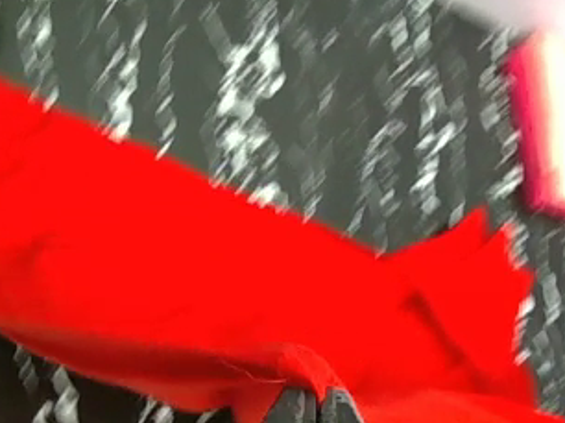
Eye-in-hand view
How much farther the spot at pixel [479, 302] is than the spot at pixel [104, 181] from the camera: 17.1 cm.
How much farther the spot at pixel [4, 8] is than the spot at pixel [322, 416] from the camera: 42.4 cm.
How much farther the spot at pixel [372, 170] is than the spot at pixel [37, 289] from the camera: 24.1 cm.
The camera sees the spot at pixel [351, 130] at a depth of 69.4 cm.
